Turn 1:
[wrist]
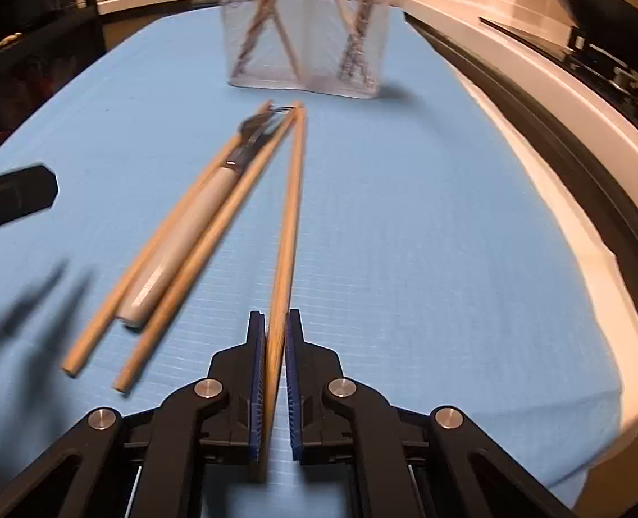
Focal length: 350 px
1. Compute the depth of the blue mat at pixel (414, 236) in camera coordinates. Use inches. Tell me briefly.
Approximately 6.8 inches.
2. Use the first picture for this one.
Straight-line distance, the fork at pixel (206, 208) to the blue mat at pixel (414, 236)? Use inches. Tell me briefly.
Approximately 4.1 inches.
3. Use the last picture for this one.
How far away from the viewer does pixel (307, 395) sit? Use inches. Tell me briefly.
3.2 inches, roughly.
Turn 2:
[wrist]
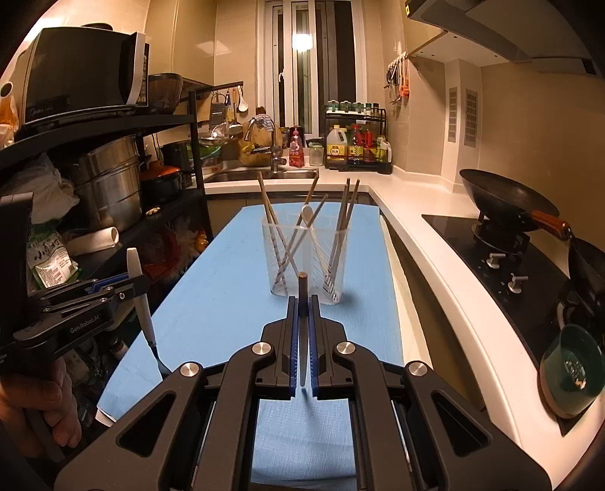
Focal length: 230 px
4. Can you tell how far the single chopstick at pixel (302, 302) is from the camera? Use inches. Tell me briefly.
Roughly 4.9 inches.
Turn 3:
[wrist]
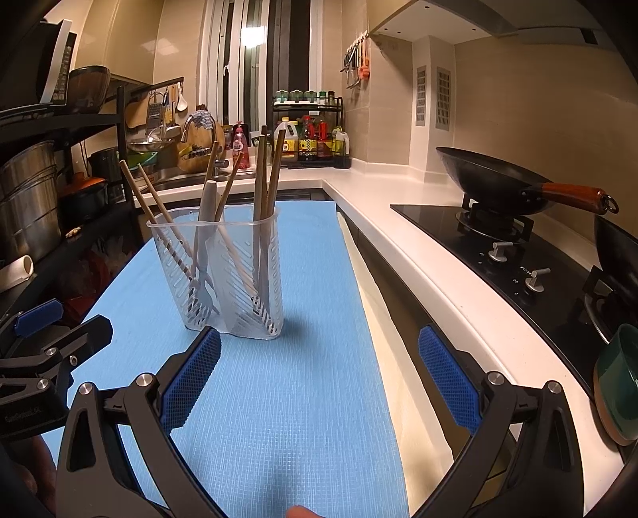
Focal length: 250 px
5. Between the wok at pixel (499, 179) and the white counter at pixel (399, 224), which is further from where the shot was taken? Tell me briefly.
The white counter, by depth.
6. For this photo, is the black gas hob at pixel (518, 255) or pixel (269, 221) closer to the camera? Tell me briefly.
That would be pixel (269, 221).
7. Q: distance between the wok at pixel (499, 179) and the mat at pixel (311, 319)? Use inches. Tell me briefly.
They're about 15.9 inches apart.
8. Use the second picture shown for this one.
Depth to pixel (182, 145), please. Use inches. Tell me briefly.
That's 39.9 inches.
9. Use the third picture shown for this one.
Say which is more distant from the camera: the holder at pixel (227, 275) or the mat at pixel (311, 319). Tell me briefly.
The farther one is the mat.
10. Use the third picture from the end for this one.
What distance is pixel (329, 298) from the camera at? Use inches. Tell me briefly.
Maybe 5.7 inches.
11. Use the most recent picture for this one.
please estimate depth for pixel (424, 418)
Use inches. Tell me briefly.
It's about 7.5 inches away.
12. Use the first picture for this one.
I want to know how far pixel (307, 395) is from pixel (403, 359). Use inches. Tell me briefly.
I'd say 2.3 inches.
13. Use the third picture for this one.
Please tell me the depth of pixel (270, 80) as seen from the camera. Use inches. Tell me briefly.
About 47.4 inches from the camera.
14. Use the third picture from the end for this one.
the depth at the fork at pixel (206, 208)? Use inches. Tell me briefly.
About 6.3 inches from the camera.
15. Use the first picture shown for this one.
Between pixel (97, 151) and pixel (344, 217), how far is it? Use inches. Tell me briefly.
About 7.4 inches apart.
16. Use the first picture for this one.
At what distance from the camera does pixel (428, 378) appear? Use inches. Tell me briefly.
4.9 inches, roughly.
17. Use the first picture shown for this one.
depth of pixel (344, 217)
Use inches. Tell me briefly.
Its depth is about 7.0 inches.
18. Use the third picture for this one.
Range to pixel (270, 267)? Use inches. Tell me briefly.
Looks like 9.9 inches.
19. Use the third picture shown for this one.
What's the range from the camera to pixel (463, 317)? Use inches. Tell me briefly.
Close to 9.3 inches.
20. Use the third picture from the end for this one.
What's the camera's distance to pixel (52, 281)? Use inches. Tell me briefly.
I'd estimate 5.2 inches.
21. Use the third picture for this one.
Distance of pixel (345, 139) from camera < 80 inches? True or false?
true
